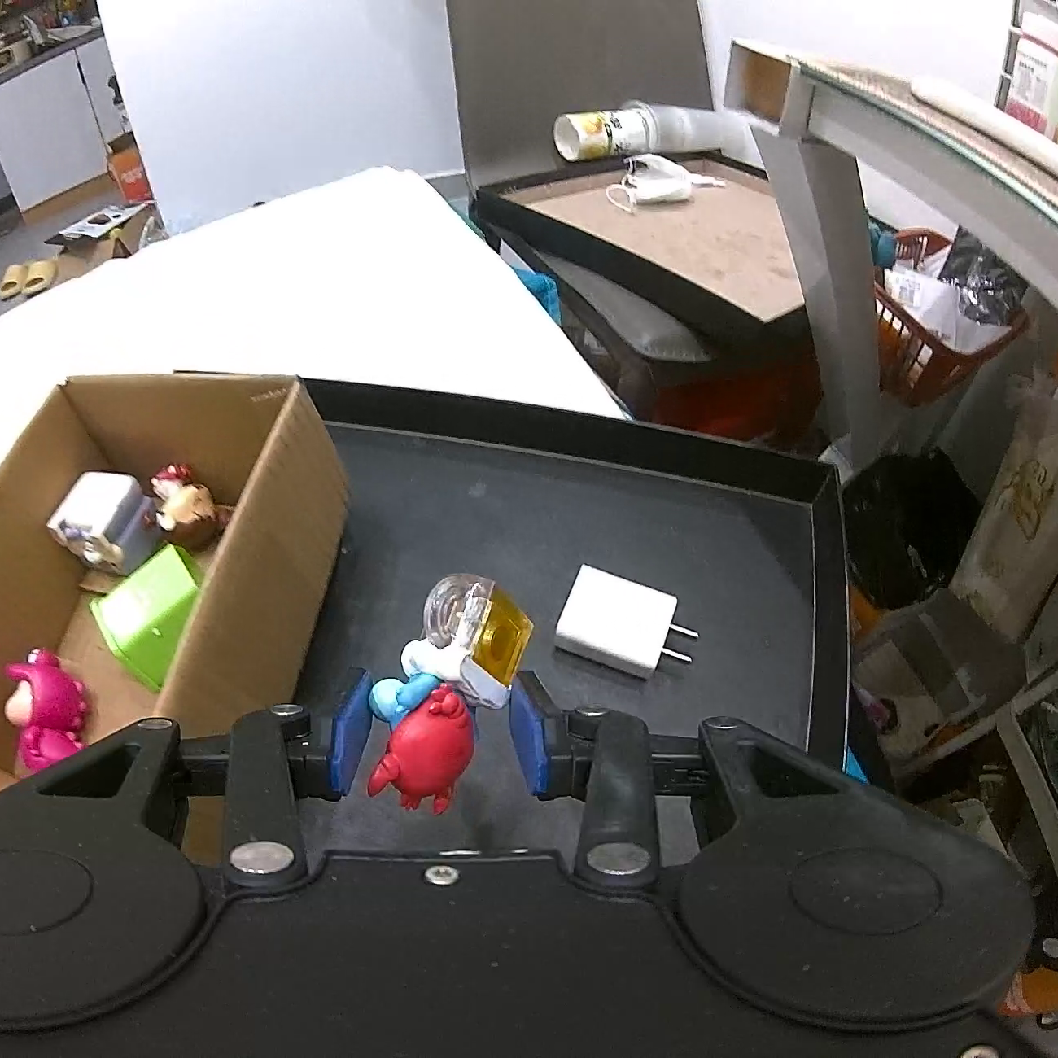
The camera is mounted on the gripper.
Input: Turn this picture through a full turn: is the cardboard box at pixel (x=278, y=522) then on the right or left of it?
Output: left
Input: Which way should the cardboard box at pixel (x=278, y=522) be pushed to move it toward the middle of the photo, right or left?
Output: right
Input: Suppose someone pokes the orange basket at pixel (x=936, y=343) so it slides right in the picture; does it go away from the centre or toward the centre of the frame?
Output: away from the centre
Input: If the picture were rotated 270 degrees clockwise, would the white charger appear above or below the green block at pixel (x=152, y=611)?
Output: above
